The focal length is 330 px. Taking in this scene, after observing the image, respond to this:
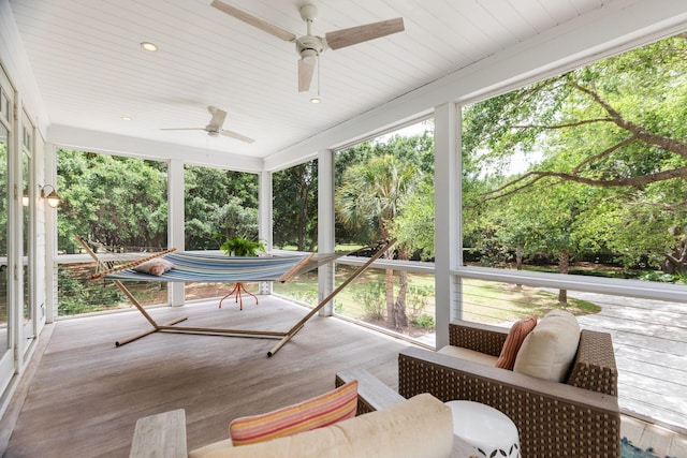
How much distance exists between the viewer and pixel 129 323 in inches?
165

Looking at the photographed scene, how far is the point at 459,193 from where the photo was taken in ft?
9.99

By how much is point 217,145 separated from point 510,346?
16.3ft

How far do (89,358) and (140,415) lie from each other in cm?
137

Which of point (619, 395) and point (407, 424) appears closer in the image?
point (407, 424)

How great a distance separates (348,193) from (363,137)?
0.75 m

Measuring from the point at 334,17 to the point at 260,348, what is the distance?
292 centimetres

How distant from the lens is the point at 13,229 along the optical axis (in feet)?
8.02

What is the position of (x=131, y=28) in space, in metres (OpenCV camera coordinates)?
(-1.45, -1.37, 2.25)

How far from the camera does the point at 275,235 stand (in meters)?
6.11

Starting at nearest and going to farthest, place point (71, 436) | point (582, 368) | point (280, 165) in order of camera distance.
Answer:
1. point (582, 368)
2. point (71, 436)
3. point (280, 165)

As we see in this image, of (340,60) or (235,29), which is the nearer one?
(235,29)

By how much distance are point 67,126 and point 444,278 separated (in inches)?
198

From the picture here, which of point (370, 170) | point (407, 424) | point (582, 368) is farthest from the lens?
point (370, 170)

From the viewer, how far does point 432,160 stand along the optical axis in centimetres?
330

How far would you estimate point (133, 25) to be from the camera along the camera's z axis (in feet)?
7.28

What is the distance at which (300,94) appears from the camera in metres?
3.37

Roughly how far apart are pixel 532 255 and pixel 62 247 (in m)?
5.52

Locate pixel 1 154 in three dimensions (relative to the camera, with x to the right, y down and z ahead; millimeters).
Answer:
(-2321, -503, 2234)

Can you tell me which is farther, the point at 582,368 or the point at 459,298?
the point at 459,298

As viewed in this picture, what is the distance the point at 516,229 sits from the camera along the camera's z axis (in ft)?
8.73

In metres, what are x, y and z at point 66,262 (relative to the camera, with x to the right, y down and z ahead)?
(-3.71, 0.44, 4.40)

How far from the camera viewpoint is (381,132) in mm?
3850
